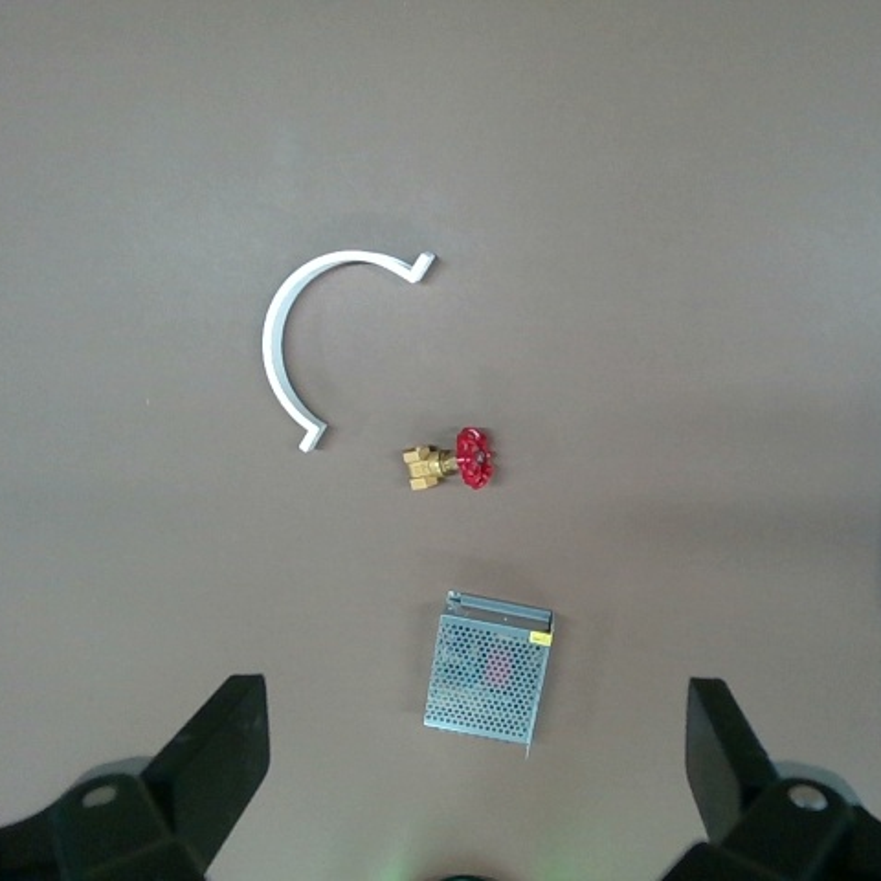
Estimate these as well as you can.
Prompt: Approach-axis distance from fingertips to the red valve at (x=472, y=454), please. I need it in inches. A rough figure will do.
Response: 17

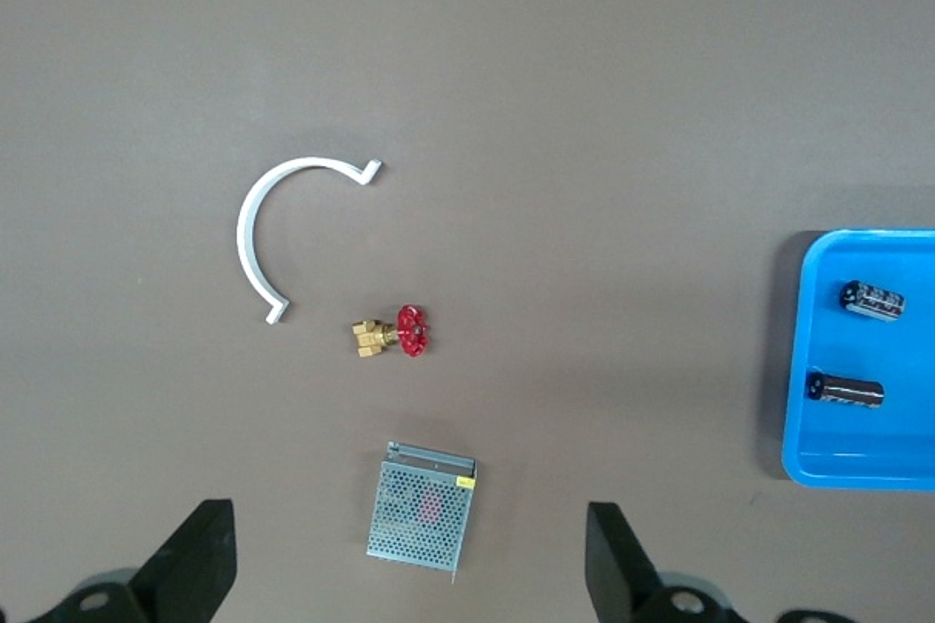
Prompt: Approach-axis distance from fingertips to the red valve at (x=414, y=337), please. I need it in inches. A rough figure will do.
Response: 17

